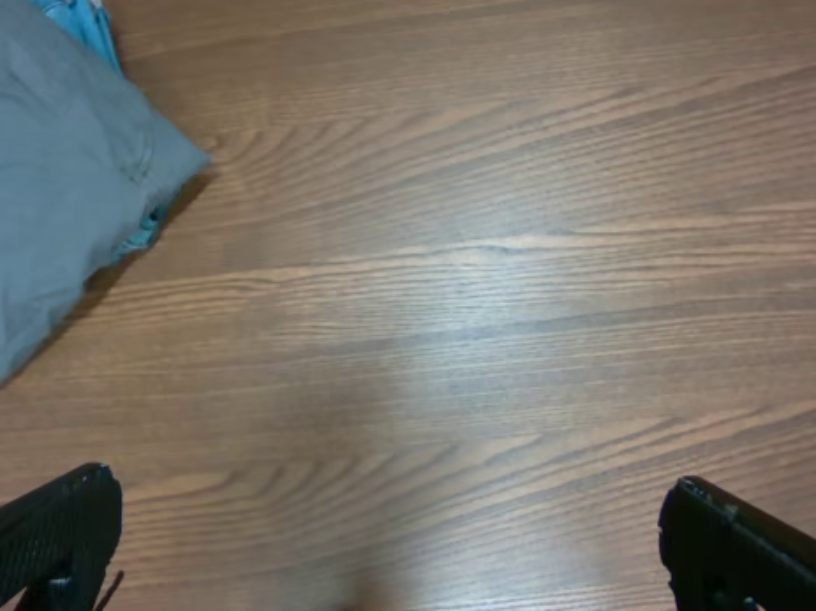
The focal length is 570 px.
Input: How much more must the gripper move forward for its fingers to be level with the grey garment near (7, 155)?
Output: 13.2 inches.
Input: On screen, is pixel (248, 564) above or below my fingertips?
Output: Below.
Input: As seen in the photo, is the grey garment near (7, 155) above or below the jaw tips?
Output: Above.
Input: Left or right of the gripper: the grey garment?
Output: Left.
